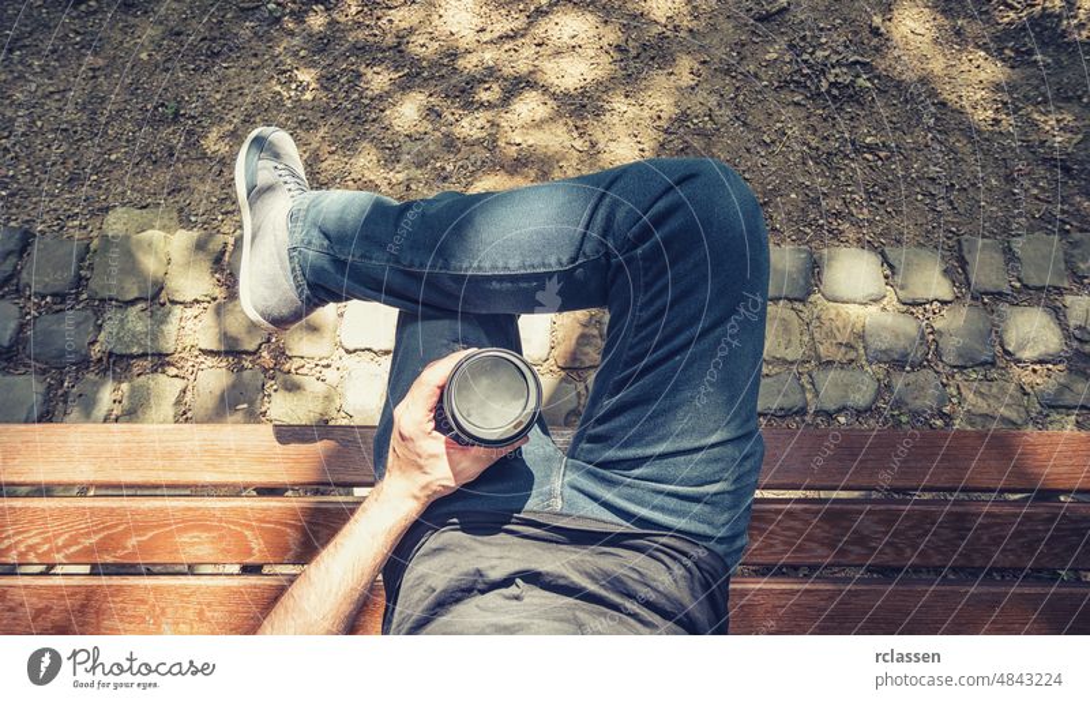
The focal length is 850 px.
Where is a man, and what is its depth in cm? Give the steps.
Position in the image: (534, 495)
Endpoints: (281, 131), (726, 626)
Apparent span = √((726 − 281)² + (626 − 131)²) = 666 px
Real span ≈ 72.9 cm
Distance from the camera = focal length × real span / apparent span = 850 × 72.9 / 666 = 93.0 cm
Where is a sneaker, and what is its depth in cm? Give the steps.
Position in the image: (269, 226)
Endpoints: (267, 127), (269, 329)
Apparent span = √((269 − 267)² + (329 − 127)²) = 202 px
Real span ≈ 24.9 cm
Distance from the camera = focal length × real span / apparent span = 850 × 24.9 / 202 = 104.8 cm
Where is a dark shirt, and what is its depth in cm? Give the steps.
Position in the image: (549, 580)
Endpoints: (383, 574), (726, 585)
Apparent span = √((726 − 383)² + (585 − 574)²) = 343 px
Real span ≈ 37.0 cm
Distance from the camera = focal length × real span / apparent span = 850 × 37.0 / 343 = 91.7 cm
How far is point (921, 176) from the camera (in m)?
1.285
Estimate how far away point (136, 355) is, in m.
1.208
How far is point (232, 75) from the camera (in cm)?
132.4
